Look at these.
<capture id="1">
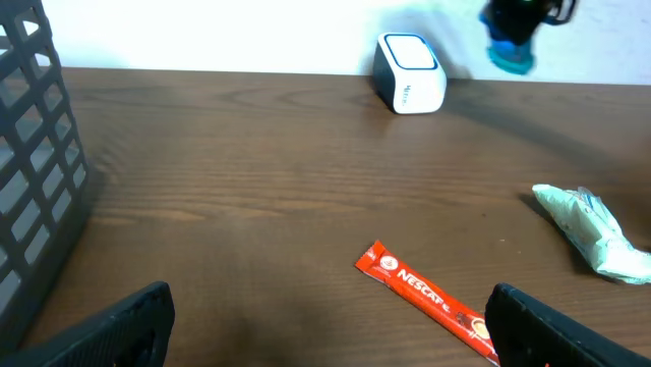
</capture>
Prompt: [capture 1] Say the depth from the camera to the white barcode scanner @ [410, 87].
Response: 49.1 cm

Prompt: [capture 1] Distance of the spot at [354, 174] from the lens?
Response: 38.8 cm

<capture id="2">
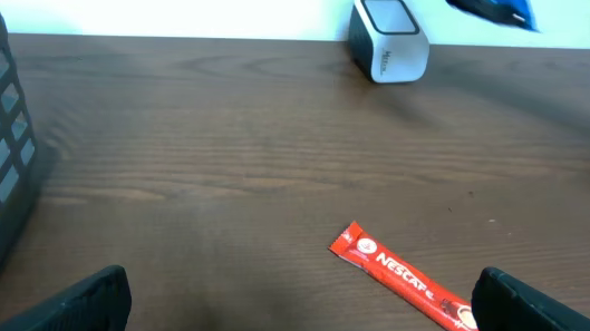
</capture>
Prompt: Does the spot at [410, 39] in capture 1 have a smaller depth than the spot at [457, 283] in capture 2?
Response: no

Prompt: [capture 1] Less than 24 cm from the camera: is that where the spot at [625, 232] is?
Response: no

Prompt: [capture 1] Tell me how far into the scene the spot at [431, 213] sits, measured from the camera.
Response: 35.0 cm

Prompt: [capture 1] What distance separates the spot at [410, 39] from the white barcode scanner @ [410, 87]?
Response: 9.8 cm

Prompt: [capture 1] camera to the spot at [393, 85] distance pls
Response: 49.1 cm

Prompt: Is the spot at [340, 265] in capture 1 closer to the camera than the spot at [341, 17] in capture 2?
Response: yes

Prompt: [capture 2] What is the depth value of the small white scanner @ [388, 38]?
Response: 47.6 cm

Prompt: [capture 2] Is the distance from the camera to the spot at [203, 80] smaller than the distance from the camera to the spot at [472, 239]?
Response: no

